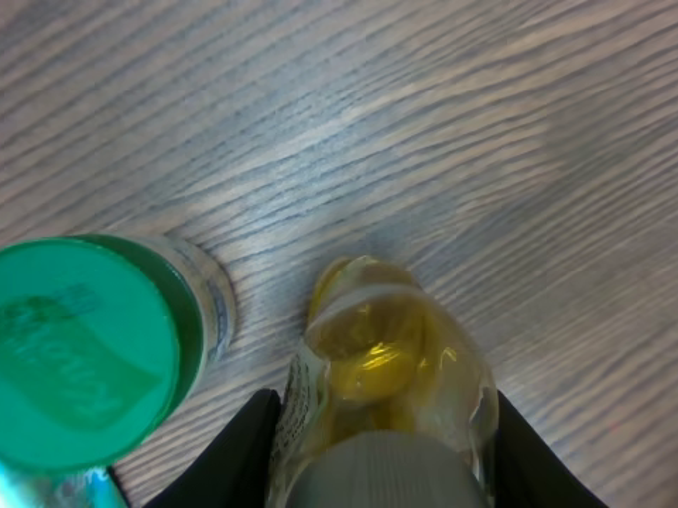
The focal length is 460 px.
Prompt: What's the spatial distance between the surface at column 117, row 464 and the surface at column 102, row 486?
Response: 1.3 centimeters

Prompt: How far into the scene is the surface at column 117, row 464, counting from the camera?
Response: 21.4 centimeters

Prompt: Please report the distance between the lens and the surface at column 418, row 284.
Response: 21.5 centimeters

